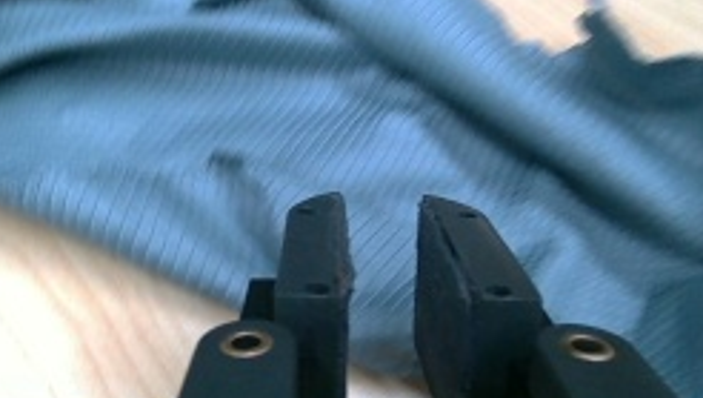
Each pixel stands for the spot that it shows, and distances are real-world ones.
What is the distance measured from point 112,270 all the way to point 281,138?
54 mm

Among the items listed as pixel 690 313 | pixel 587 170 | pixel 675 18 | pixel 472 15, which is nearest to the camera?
pixel 690 313

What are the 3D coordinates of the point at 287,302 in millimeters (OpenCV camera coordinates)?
(-8, 12, 73)

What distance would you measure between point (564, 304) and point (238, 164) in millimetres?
82

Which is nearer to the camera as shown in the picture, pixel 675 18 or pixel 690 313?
pixel 690 313

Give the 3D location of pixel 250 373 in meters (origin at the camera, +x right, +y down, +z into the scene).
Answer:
(-0.011, 0.018, 0.064)

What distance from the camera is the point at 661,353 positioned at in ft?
0.402

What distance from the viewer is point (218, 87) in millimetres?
170

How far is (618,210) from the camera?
15.5 cm

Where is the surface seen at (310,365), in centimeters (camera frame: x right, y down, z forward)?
(-0.5, 2.0, 7.3)

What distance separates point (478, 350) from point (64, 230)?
0.107 metres

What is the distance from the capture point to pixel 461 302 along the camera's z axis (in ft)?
0.251

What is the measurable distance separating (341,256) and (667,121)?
0.370 ft

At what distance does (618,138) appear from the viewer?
0.152 meters

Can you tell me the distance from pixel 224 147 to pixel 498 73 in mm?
73

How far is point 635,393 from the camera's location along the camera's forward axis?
60 mm

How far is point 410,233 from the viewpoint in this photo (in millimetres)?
145

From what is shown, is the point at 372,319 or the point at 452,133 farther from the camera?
the point at 452,133

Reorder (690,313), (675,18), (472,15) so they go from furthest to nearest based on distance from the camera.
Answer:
(675,18), (472,15), (690,313)

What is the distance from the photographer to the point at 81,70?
165 mm

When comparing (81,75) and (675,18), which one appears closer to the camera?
(81,75)

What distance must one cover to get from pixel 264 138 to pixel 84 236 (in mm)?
51

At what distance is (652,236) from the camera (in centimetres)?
15.2
